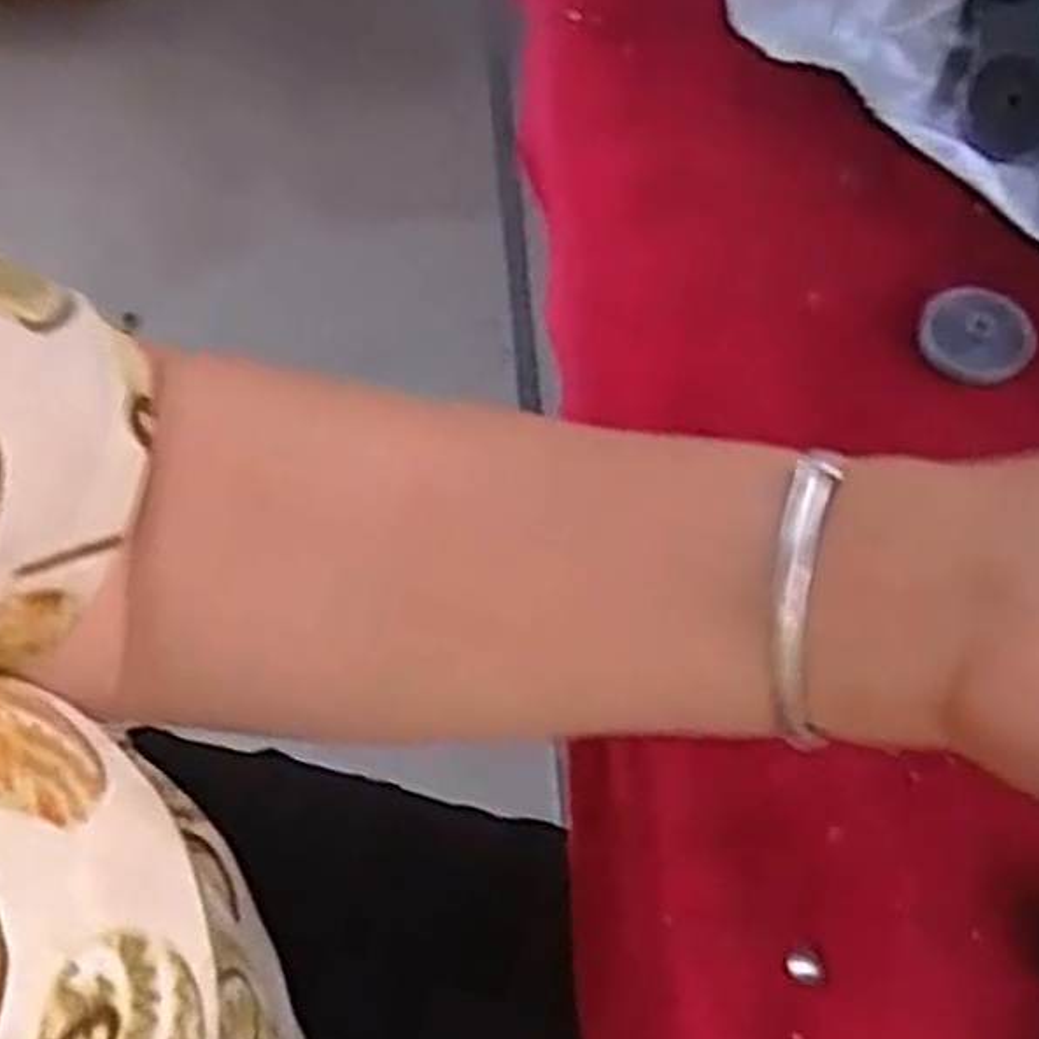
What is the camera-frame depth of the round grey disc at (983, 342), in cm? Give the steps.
Edge pixels: (915, 337), (1037, 337)
Real span across the view ≈ 3.8 cm
Apparent span = 1037 - 915 = 122 px
Focal length ≈ 1380 px
Distance = focal length × real span / apparent span = 1380 × 3.8 / 122 = 43.0 cm
